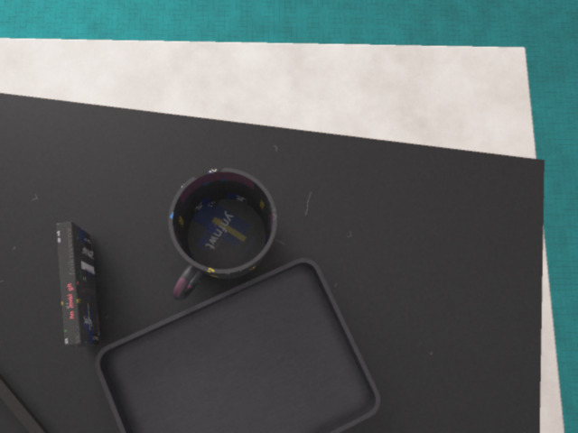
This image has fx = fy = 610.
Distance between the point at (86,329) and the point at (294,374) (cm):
20.2
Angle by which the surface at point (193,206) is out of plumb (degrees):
5
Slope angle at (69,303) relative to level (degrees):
0
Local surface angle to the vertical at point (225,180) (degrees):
3
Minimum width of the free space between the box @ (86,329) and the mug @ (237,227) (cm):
8.1
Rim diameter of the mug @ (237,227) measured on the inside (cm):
8.9
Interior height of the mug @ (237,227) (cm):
8.2
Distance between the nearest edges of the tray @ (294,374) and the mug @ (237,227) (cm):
0.8
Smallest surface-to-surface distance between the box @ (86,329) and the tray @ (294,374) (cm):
0.9
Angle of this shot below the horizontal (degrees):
77
